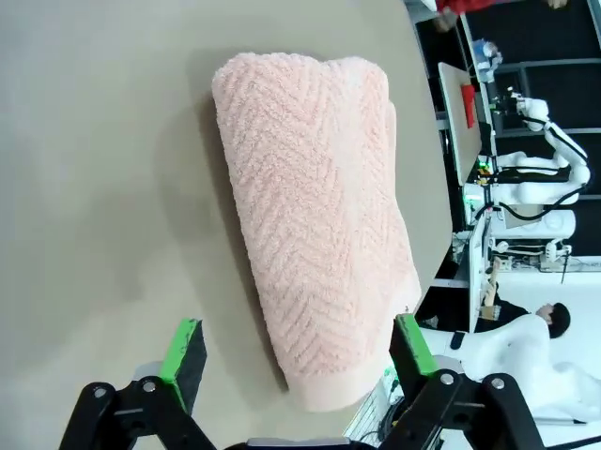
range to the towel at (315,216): 20.3cm
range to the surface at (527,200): 142.8cm
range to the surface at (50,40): 12.6cm
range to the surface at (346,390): 23.7cm
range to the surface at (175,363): 11.6cm
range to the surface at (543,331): 60.4cm
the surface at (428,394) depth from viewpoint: 9.3cm
